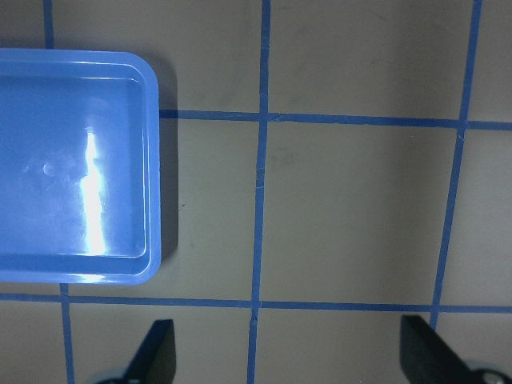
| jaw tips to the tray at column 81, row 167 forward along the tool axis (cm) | 29 |
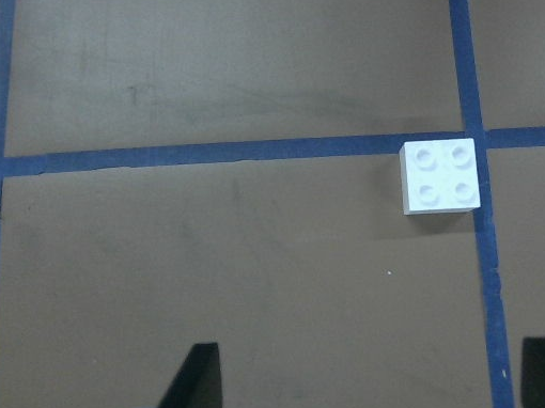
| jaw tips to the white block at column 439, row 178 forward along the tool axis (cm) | 7 |
